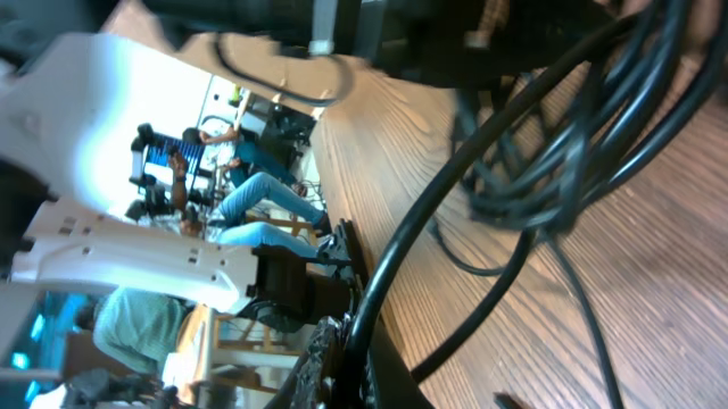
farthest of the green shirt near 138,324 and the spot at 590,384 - The green shirt near 138,324
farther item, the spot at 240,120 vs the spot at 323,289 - The spot at 240,120
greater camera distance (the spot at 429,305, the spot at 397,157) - The spot at 397,157
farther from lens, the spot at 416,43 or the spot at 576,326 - The spot at 576,326
